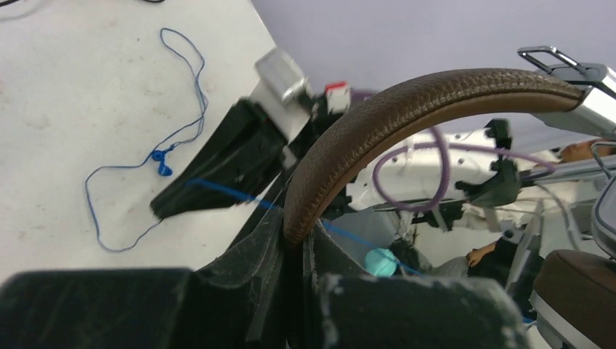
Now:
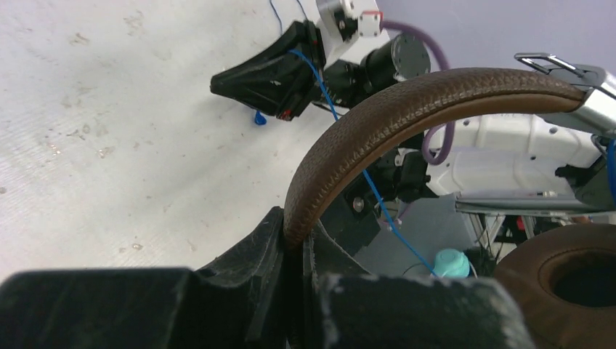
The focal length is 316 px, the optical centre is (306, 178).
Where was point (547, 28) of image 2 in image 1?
[417, 47]
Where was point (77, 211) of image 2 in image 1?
out of view
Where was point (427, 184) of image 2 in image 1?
[349, 204]
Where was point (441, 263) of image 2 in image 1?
[371, 262]
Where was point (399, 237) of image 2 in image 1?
hidden
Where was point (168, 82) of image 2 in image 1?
[52, 152]
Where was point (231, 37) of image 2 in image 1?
[120, 88]
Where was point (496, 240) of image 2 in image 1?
[411, 224]
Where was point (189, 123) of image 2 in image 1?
[87, 193]
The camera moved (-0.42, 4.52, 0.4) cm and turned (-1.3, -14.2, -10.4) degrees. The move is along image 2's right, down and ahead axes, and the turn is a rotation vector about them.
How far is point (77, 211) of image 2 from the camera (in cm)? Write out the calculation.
In image 1: out of view, so can't triangulate
Depth by eye ≈ 35.9 cm
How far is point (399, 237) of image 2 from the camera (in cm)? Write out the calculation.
In image 1: hidden, so can't triangulate
Depth by eye ≈ 70.2 cm
